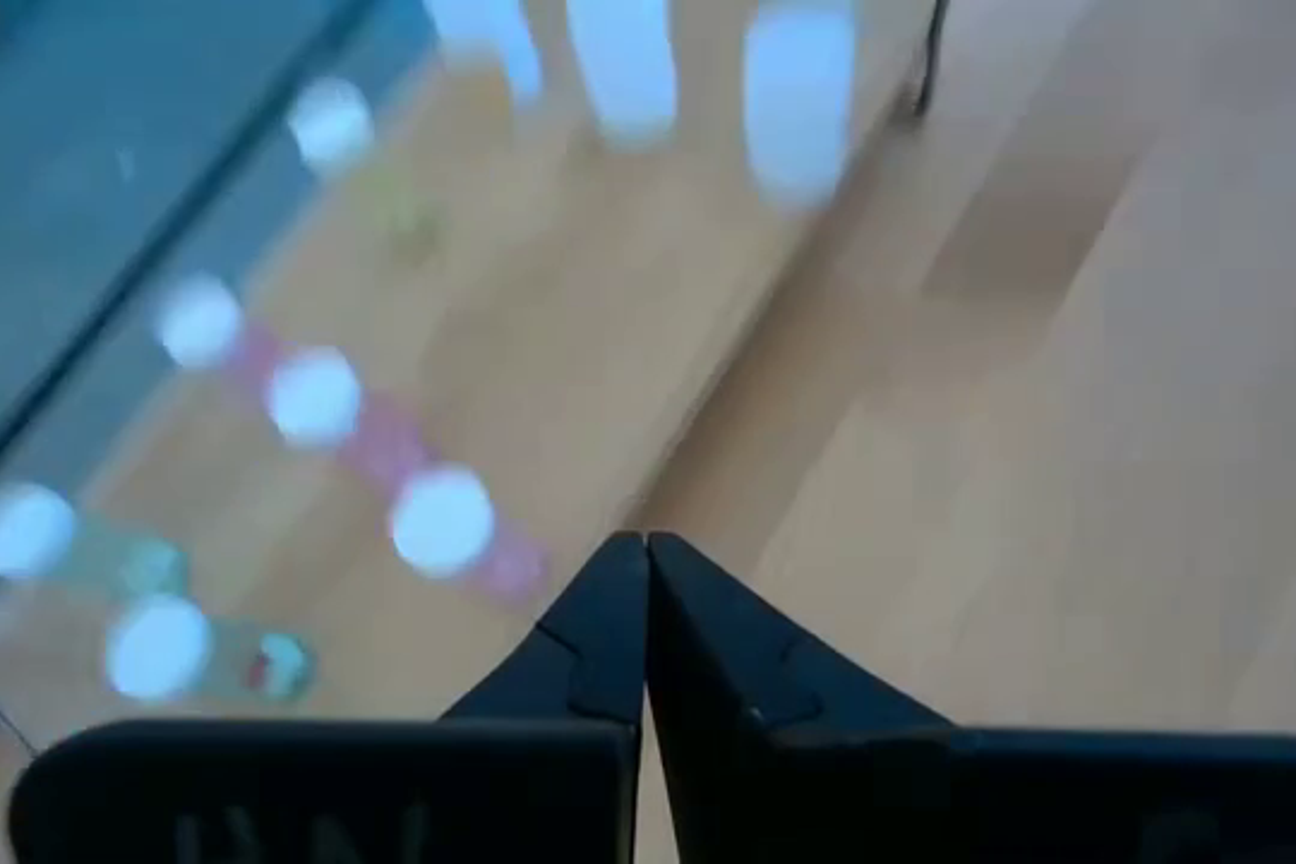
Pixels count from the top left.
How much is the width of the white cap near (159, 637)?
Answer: 0.028 m
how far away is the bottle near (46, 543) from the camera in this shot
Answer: 0.233 m
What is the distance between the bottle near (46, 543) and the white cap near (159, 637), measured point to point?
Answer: 0.059 m
